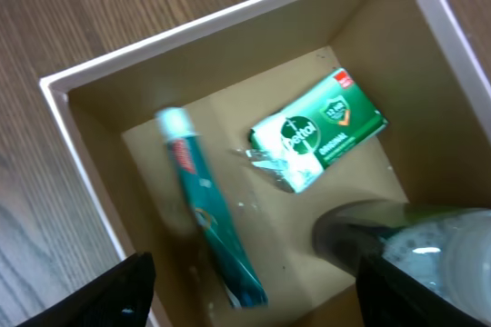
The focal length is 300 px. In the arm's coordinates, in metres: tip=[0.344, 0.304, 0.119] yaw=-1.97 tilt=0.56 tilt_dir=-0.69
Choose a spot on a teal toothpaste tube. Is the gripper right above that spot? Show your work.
Teal toothpaste tube: at (205, 200)
Going straight down, the gripper lands at: (224, 230)
Error right in the image ≈ -0.013 m
Error up in the image ≈ 0.020 m
Image right, in the arm's axes = (cos(yaw), sin(yaw)) = (cos(-1.97), sin(-1.97)) = (-0.389, -0.921)
Image up, in the arm's axes = (-sin(yaw), cos(yaw)) = (0.921, -0.389)
Move = error right × image right + error up × image up = -0.013 × (-0.389, -0.921) + 0.020 × (0.921, -0.389) = (0.023, 0.004) m
Target = tip + move = (0.344, 0.304) + (0.023, 0.004) = (0.367, 0.308) m
Length of the move = √(0.023² + 0.004²) = 0.023 m
Lined up (within 0.02 m)? 0.023 ≥ 0.02, so no
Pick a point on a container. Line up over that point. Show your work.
Container: at (228, 66)
Going straight down, the gripper lands at: (224, 230)
Error right in the image ≈ -0.001 m
Error up in the image ≈ 0.103 m
Image right, in the arm's axes = (cos(yaw), sin(yaw)) = (cos(-1.97), sin(-1.97)) = (-0.389, -0.921)
Image up, in the arm's axes = (-sin(yaw), cos(yaw)) = (0.921, -0.389)
Move = error right × image right + error up × image up = -0.001 × (-0.389, -0.921) + 0.103 × (0.921, -0.389) = (0.095, -0.039) m
Target = tip + move = (0.344, 0.304) + (0.095, -0.039) = (0.439, 0.265) m
Length of the move = √(0.095² + (-0.039)²) = 0.103 m
Lined up before the move (within 0.02 m)? 0.103 ≥ 0.02, so no
